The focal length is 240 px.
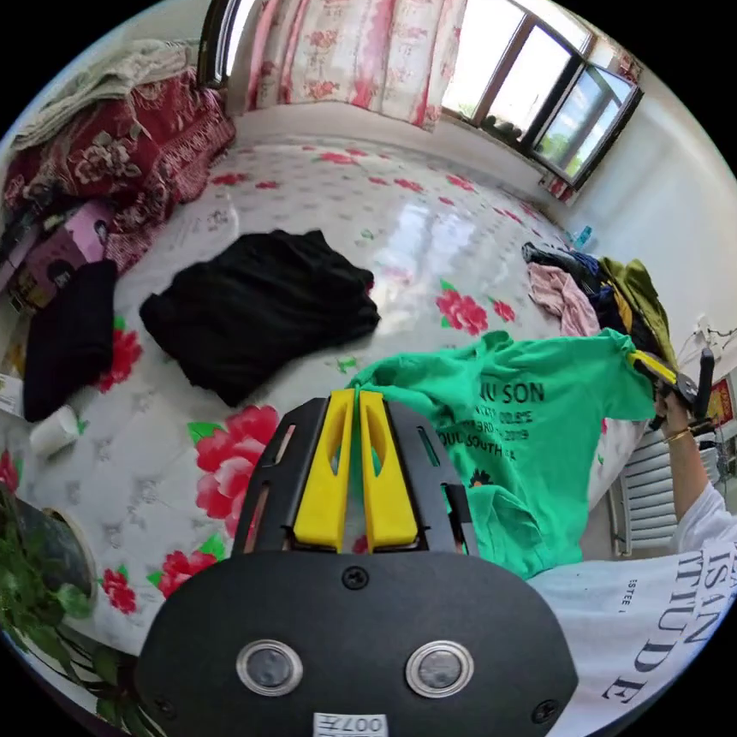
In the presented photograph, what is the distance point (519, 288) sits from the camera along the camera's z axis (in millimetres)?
767

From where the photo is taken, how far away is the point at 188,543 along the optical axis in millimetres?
236

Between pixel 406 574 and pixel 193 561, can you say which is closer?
pixel 406 574

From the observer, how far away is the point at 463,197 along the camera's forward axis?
3.714 feet

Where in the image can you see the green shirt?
[512, 410]

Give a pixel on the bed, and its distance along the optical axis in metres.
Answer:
(358, 221), 0.701 metres

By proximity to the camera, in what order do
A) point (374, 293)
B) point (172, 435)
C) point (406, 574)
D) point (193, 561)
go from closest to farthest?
point (406, 574) → point (193, 561) → point (172, 435) → point (374, 293)

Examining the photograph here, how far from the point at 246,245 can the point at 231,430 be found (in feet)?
1.265

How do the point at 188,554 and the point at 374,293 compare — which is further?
the point at 374,293

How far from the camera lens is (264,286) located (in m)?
0.402

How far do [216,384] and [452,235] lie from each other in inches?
35.65

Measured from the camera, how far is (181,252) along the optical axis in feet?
1.612

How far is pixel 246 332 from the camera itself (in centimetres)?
35.2

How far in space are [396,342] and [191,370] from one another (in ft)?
1.254

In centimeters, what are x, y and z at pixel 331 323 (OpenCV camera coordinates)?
(-6.6, -8.3, 43.4)

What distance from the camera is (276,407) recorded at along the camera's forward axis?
0.370 metres

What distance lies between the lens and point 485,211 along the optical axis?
111.6 centimetres

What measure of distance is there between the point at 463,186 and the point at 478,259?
0.983 meters

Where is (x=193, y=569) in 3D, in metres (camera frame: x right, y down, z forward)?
(-0.258, 0.290, 0.214)
